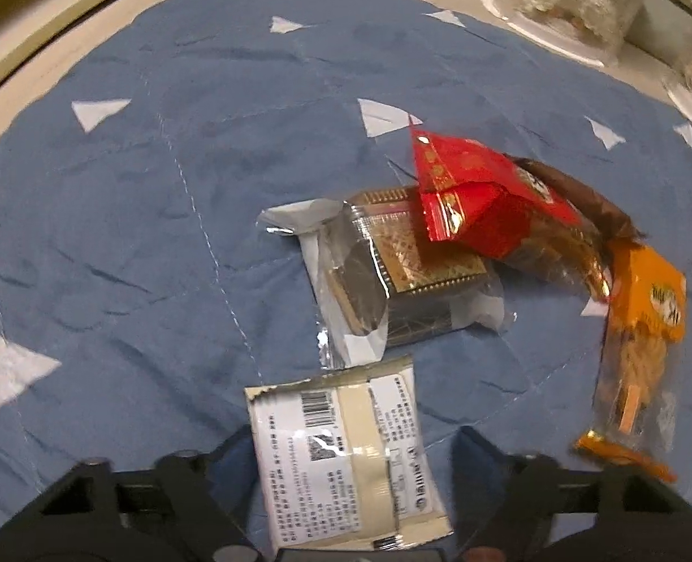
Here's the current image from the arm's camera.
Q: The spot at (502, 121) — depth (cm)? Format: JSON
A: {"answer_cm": 26.0}
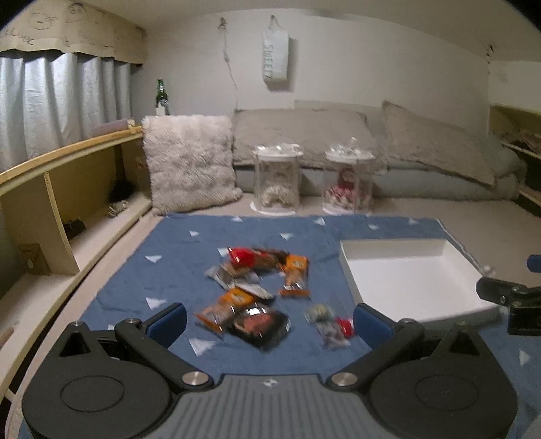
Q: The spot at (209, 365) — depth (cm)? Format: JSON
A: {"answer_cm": 33.0}
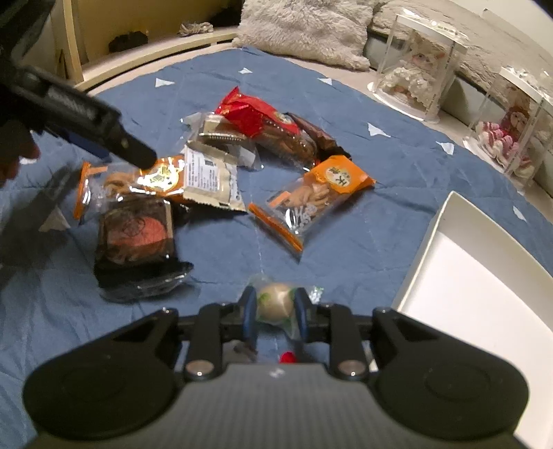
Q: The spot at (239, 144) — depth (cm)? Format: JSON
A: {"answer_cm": 26.4}
